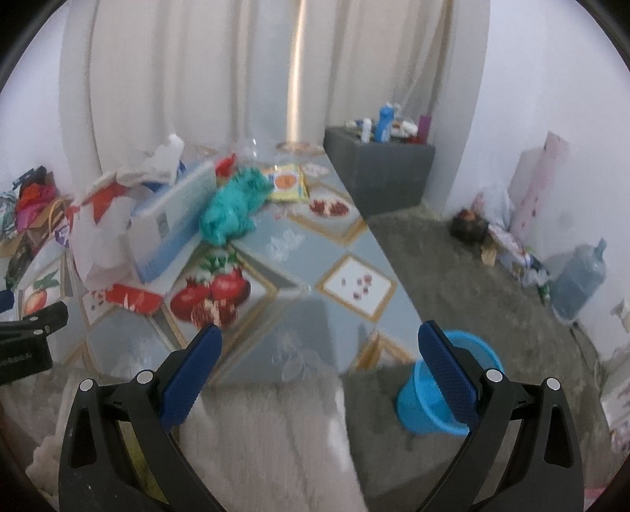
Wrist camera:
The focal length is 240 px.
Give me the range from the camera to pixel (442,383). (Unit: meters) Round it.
0.08m
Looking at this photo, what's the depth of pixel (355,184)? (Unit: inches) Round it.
41in
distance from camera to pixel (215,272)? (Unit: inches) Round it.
9in
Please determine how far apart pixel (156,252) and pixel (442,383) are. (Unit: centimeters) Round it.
25cm
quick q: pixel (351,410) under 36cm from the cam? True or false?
false
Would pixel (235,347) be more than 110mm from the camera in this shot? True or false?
true
